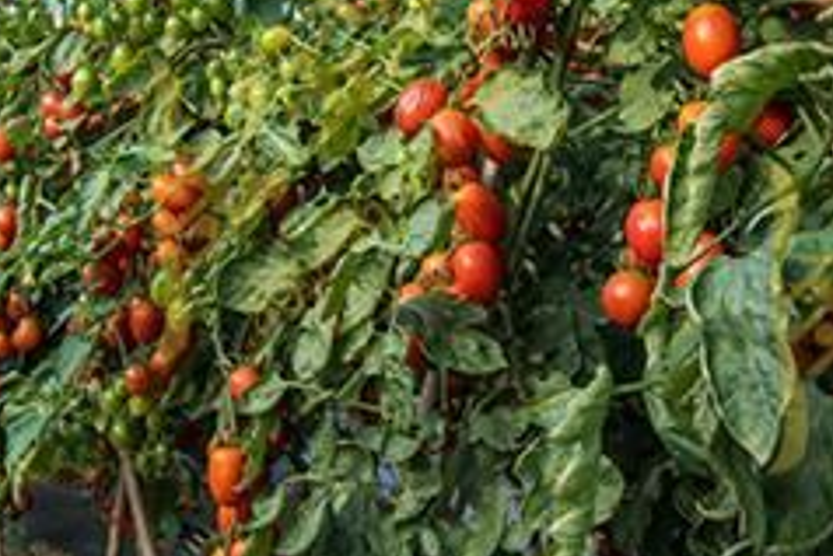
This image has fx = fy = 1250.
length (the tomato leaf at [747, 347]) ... 8 centimeters.
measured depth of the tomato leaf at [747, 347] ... 51 centimeters.
